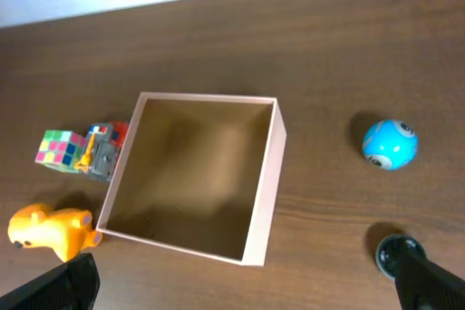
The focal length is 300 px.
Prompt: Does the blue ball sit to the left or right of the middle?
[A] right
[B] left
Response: [A]

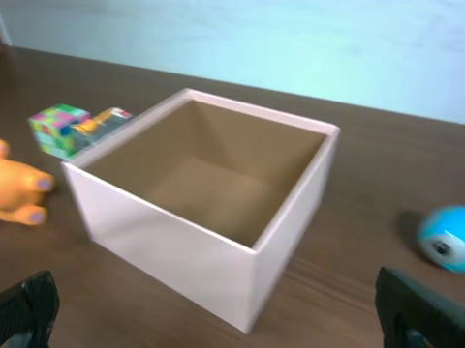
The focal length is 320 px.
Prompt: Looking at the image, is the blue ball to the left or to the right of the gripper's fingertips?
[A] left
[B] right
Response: [B]

